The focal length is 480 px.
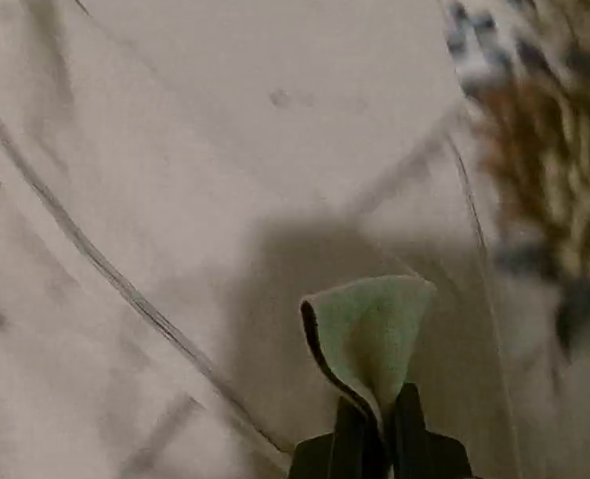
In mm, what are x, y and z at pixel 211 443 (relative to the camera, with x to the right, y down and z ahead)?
(-36, 80, 177)

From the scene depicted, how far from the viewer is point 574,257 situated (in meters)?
0.214

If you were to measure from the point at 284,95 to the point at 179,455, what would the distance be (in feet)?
0.590

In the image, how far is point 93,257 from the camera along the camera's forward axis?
0.202 metres

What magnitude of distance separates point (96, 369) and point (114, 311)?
26 millimetres

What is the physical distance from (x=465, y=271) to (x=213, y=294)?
0.373 feet

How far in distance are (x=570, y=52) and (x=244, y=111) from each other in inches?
8.65

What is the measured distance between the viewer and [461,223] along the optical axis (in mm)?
220

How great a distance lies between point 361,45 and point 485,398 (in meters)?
0.202

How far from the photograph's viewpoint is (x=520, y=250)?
0.215 metres

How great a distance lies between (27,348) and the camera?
0.618 ft

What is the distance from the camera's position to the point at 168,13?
266 millimetres

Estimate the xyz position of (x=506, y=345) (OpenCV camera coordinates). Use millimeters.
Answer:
(95, 48, 199)

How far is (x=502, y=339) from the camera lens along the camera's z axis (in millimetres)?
199

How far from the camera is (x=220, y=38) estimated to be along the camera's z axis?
25.8 cm

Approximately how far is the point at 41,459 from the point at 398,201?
7.99 inches

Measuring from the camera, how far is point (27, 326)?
0.630 ft

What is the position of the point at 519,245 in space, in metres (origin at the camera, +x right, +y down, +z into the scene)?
(0.109, 0.002, 0.216)

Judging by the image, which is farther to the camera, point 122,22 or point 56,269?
point 122,22

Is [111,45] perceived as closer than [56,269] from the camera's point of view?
No
